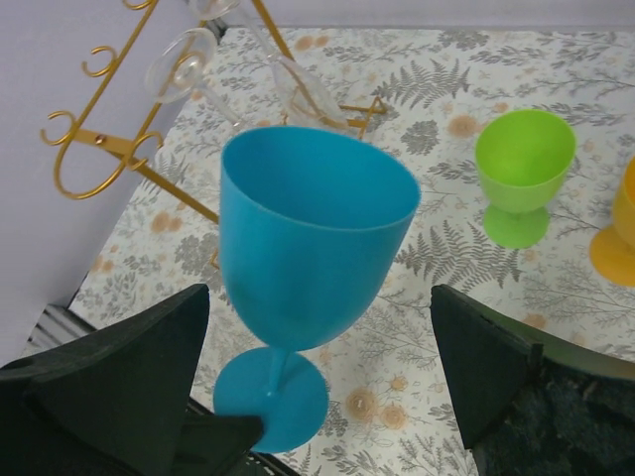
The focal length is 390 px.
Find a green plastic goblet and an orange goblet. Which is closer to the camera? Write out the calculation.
Green plastic goblet: pixel (526, 151), depth ≈ 39.2 cm
Orange goblet: pixel (611, 252), depth ≈ 43.4 cm
Depths: 39.2 < 43.4
Closer: green plastic goblet
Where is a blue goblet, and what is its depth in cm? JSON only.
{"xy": [318, 205], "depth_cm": 20.2}
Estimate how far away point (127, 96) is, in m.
0.803
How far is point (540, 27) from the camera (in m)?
0.576
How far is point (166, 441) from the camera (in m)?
0.108
